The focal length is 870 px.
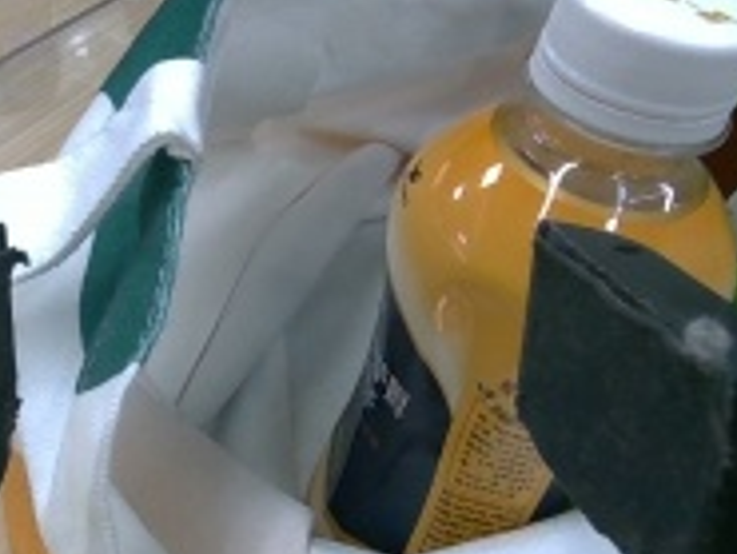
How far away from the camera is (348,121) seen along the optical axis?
332 millimetres

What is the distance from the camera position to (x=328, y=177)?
0.338 meters

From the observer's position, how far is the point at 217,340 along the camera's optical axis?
27.7cm

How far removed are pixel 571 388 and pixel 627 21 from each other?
0.196 feet

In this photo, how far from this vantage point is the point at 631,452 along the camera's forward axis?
8.8 cm

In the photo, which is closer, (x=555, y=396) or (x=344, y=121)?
(x=555, y=396)

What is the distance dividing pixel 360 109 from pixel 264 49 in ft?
0.190

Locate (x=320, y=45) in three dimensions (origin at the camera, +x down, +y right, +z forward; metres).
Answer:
(-0.080, -0.017, 0.296)

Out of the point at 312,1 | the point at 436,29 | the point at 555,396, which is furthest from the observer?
the point at 436,29

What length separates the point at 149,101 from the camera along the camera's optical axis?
0.152 meters

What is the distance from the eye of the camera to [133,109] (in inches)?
6.09

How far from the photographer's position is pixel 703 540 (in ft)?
0.261

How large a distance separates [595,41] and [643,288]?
2.20 inches

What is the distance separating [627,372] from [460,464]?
0.098 metres

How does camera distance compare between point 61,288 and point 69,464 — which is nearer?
point 69,464

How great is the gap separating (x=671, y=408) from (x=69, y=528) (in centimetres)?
9.2

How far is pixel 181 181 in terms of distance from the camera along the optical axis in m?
0.152

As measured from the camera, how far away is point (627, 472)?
0.089 m

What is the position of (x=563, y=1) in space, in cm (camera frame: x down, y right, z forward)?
(-4.2, 2.9, 13.6)

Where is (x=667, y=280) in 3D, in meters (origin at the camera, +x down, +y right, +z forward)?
(0.000, 0.028, 0.091)

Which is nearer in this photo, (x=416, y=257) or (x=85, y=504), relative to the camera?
(x=85, y=504)

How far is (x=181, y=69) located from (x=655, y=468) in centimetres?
11.1

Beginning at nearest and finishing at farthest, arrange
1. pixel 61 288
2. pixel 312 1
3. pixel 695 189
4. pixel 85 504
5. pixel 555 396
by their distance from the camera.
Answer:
pixel 555 396 → pixel 85 504 → pixel 695 189 → pixel 61 288 → pixel 312 1
